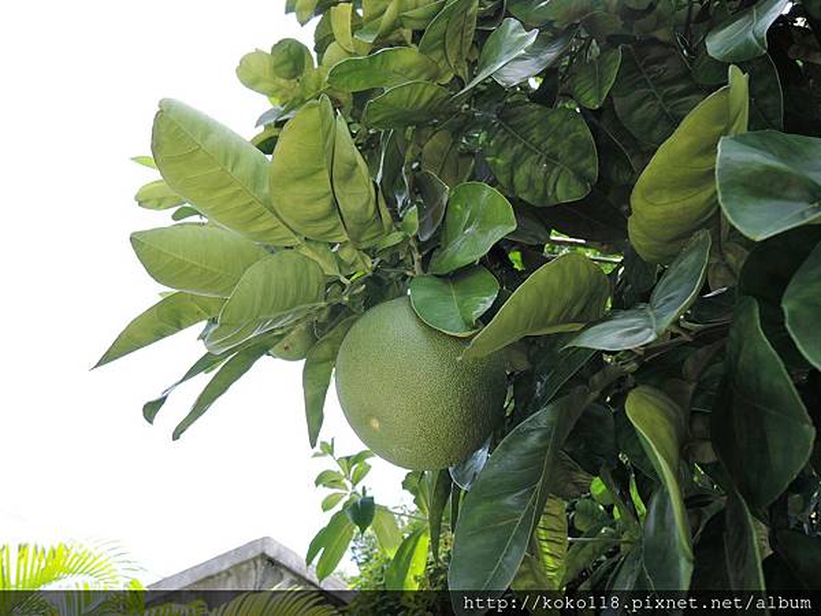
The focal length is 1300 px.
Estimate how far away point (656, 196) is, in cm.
85.7
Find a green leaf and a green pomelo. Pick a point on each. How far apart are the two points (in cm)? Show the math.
Green leaf: at (758, 415), depth ~ 77.5 cm
Green pomelo: at (416, 389), depth ~ 99.3 cm
Difference across the image ~ 20.3 cm
Depth difference = 99.3 - 77.5 = 21.8 cm
Distance = sqrt(difference across the image**2 + depth difference**2) = sqrt(20.3**2 + 21.8**2) = 29.8 cm
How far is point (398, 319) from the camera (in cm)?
100.4
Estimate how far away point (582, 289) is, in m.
0.902
